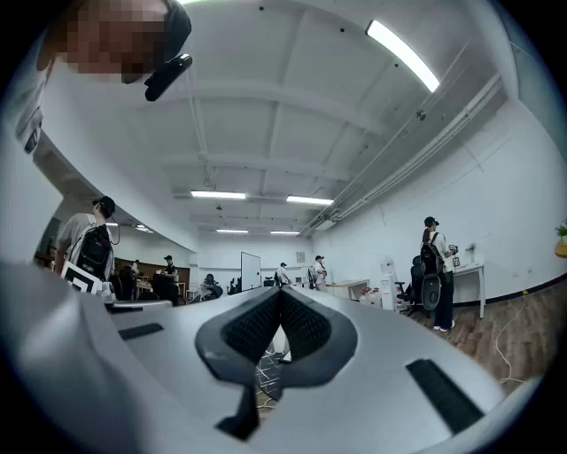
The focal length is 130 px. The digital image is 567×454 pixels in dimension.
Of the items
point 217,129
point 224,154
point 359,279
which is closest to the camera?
point 217,129

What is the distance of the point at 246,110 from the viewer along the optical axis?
194.9cm

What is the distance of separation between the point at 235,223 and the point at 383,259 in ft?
17.705

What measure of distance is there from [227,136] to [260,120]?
76.4 cm

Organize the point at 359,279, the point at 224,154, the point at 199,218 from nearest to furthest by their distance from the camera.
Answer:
the point at 224,154 → the point at 359,279 → the point at 199,218

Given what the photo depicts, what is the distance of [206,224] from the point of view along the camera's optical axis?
17.215 ft

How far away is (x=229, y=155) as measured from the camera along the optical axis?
9.113 ft

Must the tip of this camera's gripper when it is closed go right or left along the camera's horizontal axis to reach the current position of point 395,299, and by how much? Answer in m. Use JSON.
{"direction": "right", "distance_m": 2.524}

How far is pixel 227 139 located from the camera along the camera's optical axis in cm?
243.6

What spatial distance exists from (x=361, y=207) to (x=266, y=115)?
11.627 feet

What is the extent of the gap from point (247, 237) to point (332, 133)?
17.812ft

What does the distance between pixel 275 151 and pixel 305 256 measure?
509.1 cm

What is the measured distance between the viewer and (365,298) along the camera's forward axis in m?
2.600

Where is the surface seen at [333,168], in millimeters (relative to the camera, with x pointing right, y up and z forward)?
(1385, 1480, 3396)

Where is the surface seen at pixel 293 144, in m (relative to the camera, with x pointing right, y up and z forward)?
(0.232, 1.713, 2.728)

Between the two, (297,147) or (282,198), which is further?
(282,198)

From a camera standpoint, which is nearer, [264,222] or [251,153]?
[251,153]

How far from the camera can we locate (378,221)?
3127mm

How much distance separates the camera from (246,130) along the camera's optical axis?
7.629 ft

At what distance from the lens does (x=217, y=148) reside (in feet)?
8.506

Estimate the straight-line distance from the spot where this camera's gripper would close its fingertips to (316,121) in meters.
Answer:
3.022

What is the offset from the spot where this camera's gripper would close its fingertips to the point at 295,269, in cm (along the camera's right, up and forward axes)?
(58.9, -221.6, 603.2)

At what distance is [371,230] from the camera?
335.2cm

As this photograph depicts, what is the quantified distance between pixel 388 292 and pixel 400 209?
6.304 ft

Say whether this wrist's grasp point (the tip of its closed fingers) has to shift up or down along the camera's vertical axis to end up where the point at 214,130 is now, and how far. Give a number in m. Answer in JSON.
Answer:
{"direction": "up", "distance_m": 1.885}

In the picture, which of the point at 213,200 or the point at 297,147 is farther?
the point at 213,200

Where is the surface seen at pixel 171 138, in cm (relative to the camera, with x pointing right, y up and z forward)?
(-239.6, 177.8, 206.7)
